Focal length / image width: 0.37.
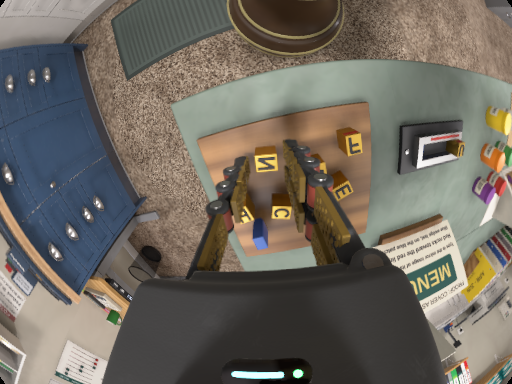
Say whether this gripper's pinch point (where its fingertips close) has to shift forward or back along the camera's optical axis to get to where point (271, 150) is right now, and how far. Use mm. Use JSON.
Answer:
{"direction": "forward", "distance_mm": 21}

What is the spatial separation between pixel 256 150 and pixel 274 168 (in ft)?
0.092

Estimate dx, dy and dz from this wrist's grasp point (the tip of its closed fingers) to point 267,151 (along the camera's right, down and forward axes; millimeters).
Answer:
(2, -23, 20)

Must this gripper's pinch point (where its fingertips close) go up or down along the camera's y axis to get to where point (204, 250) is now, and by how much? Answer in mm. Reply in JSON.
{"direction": "down", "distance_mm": 45}

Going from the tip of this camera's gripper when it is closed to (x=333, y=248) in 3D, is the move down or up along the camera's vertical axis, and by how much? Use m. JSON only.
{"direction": "down", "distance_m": 0.041}

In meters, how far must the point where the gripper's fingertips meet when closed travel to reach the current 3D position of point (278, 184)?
0.063

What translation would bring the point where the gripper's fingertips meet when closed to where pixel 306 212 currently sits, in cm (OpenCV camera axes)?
(2.5, 3.2, -4.1)

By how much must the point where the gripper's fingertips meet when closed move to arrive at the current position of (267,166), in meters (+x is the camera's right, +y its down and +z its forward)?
(0.002, -0.007, 0.018)

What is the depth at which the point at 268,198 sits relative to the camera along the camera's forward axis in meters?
0.239

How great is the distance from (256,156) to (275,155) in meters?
0.018

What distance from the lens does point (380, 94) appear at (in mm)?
169

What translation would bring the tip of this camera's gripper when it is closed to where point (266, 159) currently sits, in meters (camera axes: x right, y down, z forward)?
(0.000, -0.013, 0.013)

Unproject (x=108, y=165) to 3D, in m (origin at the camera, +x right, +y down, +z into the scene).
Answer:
(-0.913, -0.164, 0.924)

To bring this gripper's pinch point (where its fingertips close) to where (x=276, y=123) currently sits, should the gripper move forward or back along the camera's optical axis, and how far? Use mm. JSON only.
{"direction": "forward", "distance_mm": 22}

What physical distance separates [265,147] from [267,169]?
0.029 meters

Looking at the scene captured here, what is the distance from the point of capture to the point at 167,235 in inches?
57.27

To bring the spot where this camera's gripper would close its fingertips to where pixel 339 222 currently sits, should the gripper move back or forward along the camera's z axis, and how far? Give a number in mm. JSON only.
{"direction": "back", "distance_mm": 98}

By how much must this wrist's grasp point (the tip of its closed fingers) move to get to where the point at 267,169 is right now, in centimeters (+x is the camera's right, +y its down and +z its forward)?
(0.2, -0.4, 1.9)

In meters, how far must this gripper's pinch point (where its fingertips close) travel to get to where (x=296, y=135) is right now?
0.061

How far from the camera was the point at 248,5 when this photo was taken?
49.0cm
